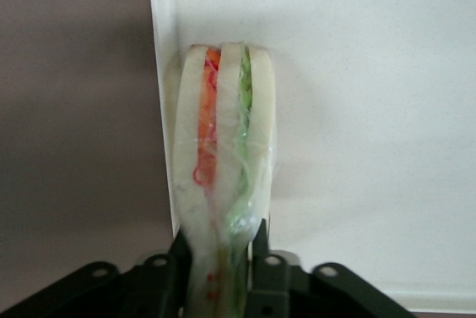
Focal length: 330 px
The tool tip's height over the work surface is 2.8 inches.
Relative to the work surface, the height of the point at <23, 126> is 0.0 inches.
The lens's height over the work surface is 7.8 inches.
